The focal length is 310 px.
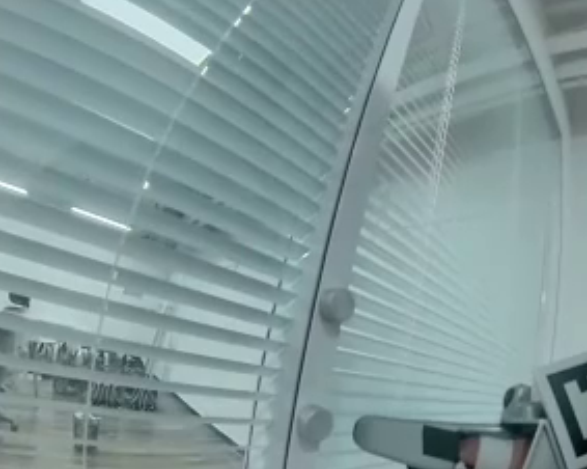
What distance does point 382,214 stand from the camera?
378 millimetres

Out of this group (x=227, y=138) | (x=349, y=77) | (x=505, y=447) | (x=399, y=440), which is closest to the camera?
(x=505, y=447)

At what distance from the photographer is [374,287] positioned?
35.3cm

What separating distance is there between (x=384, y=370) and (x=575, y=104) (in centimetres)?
170.9

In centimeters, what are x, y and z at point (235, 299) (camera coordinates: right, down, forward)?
(-5.0, 5.3, 27.3)

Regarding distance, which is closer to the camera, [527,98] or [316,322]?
[316,322]

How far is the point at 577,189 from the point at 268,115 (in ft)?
4.20

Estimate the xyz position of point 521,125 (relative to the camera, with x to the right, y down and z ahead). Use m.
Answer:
(0.575, -0.340, 0.722)

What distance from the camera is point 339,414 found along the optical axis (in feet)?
0.98

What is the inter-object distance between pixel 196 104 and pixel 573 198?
131.9 cm

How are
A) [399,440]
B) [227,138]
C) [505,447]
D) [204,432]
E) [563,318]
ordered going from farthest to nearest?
[563,318] → [227,138] → [204,432] → [399,440] → [505,447]

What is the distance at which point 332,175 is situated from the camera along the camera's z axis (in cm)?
33.6

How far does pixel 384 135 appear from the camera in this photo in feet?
1.32

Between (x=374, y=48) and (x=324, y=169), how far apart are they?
0.664ft

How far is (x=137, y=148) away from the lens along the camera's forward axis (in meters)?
0.25

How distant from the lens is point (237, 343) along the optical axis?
26.6cm

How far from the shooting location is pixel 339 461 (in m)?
0.28

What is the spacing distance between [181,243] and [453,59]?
581 mm

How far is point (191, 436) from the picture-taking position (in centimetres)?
22.9

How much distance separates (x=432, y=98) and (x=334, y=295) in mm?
380

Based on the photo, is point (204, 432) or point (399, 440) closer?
point (399, 440)

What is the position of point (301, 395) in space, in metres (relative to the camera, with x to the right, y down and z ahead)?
(0.001, 0.141, 0.260)
